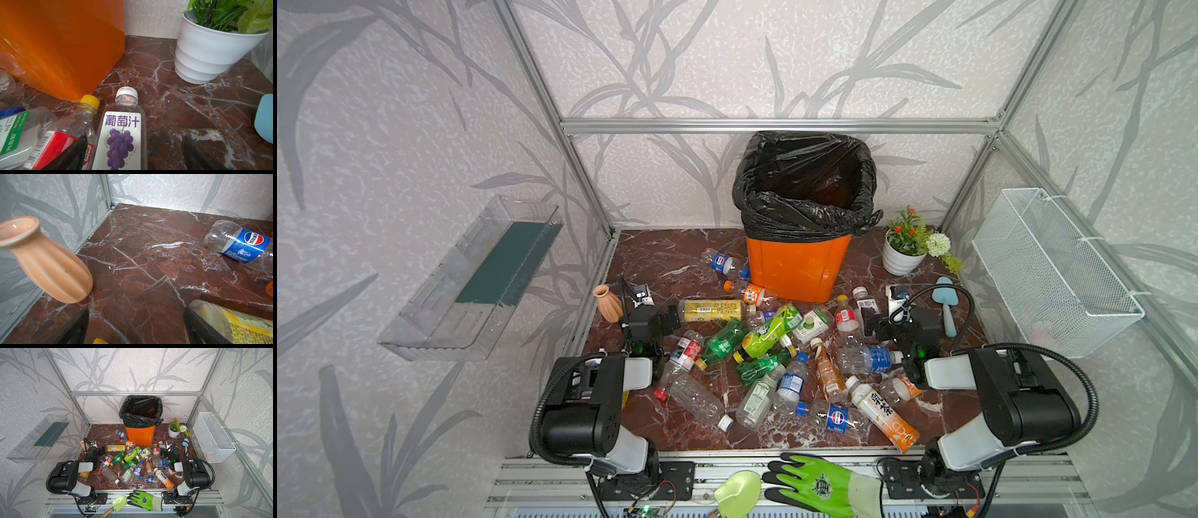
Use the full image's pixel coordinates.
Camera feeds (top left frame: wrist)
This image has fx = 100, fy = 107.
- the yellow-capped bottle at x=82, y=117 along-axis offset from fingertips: 37 millimetres.
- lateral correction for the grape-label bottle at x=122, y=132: Left.
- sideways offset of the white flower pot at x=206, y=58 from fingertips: 130 millimetres right.
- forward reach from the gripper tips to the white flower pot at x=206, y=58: 105 millimetres.
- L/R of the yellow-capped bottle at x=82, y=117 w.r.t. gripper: Left.
